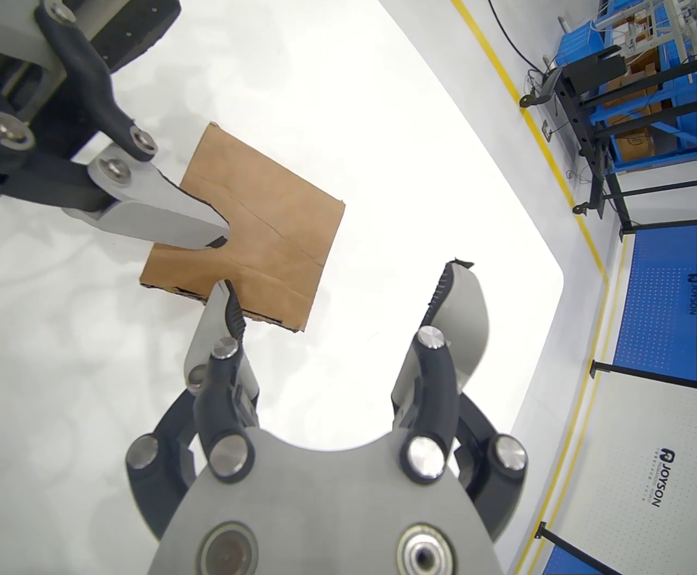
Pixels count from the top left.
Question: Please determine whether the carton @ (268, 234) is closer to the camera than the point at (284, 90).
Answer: yes

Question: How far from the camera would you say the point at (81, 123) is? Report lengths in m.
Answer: 0.065 m or so.

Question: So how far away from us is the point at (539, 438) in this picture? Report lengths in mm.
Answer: 1763 mm or so.

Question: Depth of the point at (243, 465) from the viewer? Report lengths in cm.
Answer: I'd estimate 5.6 cm.

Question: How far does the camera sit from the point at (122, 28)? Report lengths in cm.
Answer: Its depth is about 10.7 cm.

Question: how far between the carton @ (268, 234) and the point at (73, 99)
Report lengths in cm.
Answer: Close to 8.3 cm.

